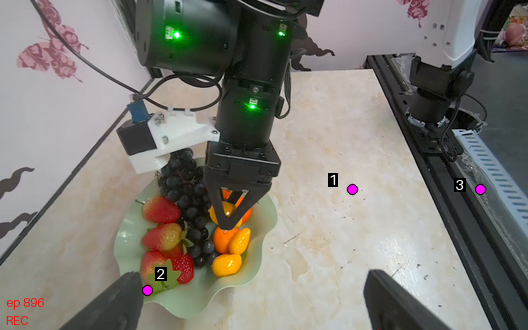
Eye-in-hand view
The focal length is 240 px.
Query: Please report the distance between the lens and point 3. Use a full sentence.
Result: The camera sees point 3 at a depth of 401 millimetres.
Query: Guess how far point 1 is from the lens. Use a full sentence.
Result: The camera is separated from point 1 by 426 millimetres.
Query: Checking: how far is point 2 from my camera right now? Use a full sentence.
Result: The camera is separated from point 2 by 285 millimetres.
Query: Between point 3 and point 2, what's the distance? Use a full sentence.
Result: The direct distance between point 3 and point 2 works out to 512 millimetres.
